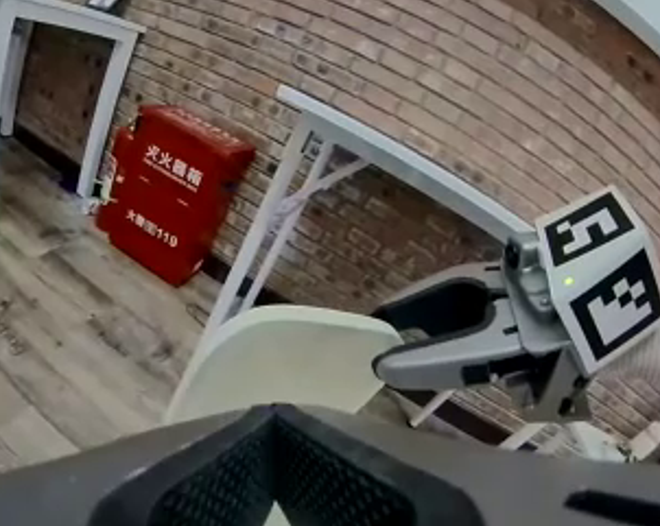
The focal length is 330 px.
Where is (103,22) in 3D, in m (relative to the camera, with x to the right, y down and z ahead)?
(-0.703, -0.784, 0.740)

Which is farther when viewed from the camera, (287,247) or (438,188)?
(287,247)

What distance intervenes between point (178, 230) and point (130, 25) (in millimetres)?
777

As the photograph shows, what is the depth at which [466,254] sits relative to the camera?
3.425 feet

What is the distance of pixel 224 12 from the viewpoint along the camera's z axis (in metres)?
0.875

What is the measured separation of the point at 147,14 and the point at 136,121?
478 millimetres

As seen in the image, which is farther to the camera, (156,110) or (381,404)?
(381,404)

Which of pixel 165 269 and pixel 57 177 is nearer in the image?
pixel 165 269

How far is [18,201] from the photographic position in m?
0.899

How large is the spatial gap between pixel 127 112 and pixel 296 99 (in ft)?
3.447

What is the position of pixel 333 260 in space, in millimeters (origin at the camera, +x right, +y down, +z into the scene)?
(12, -7, 1126)

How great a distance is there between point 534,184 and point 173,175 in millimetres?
1097

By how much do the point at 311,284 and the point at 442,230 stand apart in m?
0.475

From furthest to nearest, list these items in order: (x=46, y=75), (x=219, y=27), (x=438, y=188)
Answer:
(x=46, y=75) → (x=219, y=27) → (x=438, y=188)

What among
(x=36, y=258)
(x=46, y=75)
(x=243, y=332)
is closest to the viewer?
(x=243, y=332)

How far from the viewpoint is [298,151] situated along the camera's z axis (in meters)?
0.529

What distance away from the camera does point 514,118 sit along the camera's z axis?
880 millimetres

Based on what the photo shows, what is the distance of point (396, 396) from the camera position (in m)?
1.238

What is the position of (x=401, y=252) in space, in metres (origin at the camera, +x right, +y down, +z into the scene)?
(0.230, -0.034, 1.077)

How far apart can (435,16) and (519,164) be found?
1.622ft

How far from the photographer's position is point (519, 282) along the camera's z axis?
0.215 meters

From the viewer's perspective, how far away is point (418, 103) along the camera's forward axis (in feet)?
2.986

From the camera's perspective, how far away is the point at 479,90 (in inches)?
34.23
